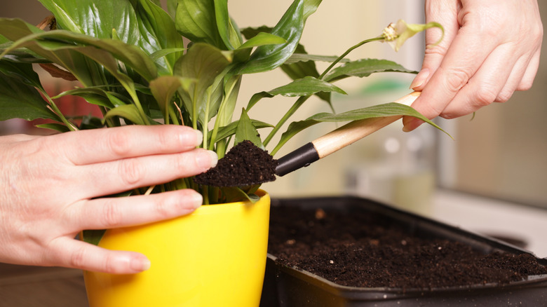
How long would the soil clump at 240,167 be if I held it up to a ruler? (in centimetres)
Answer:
~4.9 centimetres
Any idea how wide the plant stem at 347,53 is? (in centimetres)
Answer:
~0.3 centimetres
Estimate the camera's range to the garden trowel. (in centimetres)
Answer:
~47.4 centimetres
